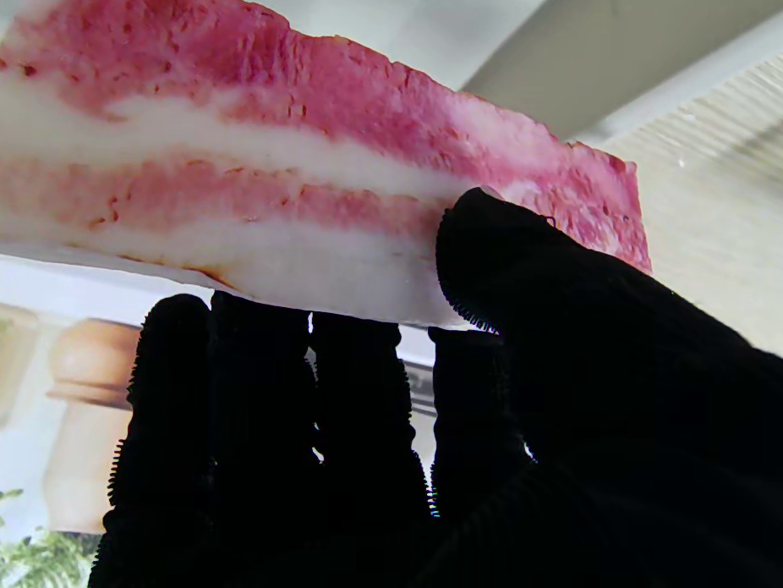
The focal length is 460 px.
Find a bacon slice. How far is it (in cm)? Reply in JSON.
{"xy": [209, 149], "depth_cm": 8.8}
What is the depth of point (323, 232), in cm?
9.5
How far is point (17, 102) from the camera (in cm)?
7.8
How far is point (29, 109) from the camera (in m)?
0.079
